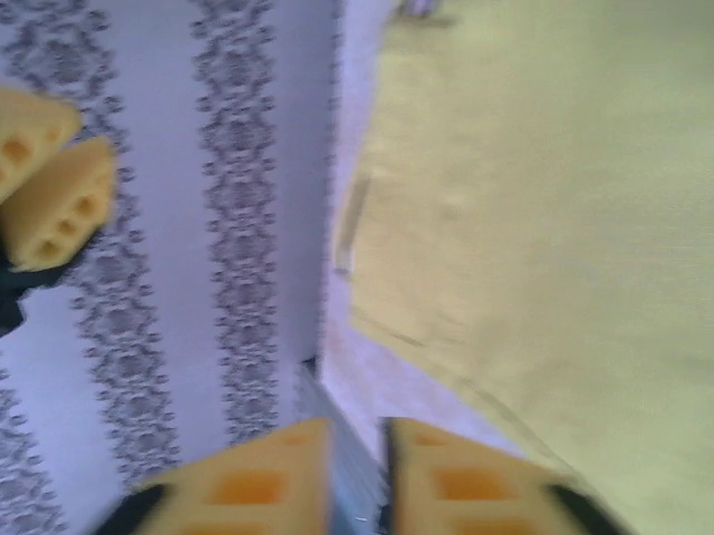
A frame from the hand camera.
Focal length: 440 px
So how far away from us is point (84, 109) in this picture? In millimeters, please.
roughly 346 mm

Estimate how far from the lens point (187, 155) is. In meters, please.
roughly 0.403 m

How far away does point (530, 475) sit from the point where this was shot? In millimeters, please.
roughly 66 mm

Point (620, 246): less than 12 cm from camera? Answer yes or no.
no

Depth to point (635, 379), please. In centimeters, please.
roughly 16.8 cm

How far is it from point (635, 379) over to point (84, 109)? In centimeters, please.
roughly 40.9 cm

